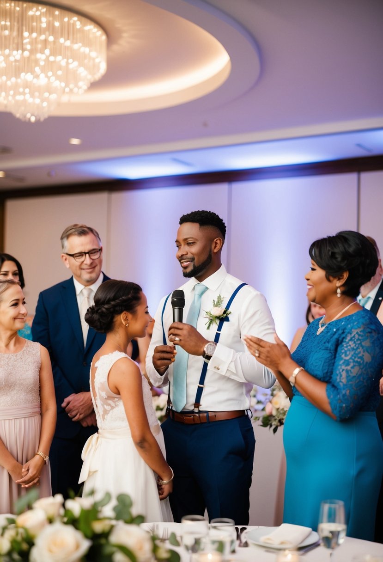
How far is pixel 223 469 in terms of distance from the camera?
286cm

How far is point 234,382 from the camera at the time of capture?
117 inches

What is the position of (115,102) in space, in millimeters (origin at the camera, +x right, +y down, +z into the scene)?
(-715, -1685, 5992)

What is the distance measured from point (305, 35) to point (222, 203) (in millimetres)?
4061

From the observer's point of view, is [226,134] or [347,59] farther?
[226,134]

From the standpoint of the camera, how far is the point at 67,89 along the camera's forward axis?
467cm

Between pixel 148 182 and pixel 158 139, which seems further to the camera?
pixel 148 182

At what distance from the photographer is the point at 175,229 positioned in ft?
27.5

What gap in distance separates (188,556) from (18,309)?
1.71 meters

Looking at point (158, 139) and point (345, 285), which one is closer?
point (345, 285)

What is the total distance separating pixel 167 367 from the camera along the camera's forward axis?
9.87 ft

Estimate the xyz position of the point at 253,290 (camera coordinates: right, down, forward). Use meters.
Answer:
(0.29, 0.04, 3.01)

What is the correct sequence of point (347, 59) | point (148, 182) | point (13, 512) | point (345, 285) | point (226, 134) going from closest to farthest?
point (345, 285), point (13, 512), point (347, 59), point (226, 134), point (148, 182)

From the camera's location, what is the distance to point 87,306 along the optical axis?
12.3ft

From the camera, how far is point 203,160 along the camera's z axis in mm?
7445

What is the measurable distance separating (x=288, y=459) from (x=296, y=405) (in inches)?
8.9

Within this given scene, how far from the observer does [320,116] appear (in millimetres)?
5820

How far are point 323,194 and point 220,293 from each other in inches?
185

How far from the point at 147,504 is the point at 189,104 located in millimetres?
3843

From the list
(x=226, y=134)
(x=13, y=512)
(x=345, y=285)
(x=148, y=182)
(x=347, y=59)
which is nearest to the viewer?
(x=345, y=285)

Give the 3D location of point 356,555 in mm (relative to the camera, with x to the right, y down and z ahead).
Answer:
(419, 694, 1607)

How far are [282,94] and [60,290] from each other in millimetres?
2672

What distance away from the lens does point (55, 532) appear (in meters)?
1.25
